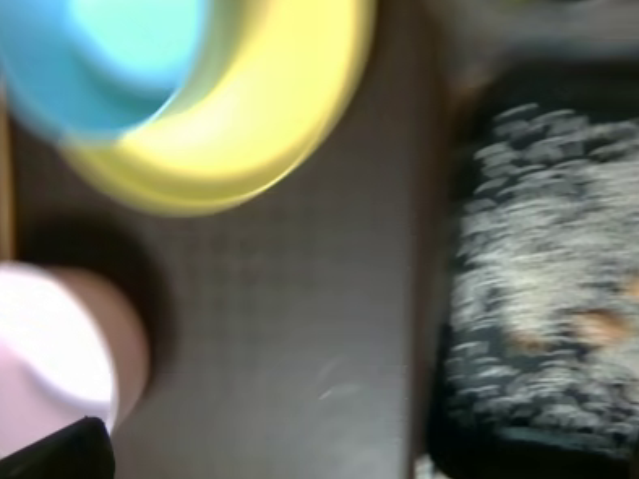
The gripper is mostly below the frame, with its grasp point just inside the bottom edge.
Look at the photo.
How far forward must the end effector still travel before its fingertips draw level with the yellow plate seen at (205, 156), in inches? 8.3
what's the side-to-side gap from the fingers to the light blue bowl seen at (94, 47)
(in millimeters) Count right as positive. -148
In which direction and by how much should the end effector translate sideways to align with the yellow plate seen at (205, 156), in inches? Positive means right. -3.5
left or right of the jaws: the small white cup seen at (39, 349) left
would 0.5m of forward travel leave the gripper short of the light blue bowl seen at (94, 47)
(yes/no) No.
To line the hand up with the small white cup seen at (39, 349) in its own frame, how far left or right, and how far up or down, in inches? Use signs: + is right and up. -8.3, -4.4
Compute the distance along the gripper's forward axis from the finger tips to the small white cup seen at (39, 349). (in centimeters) 21.2
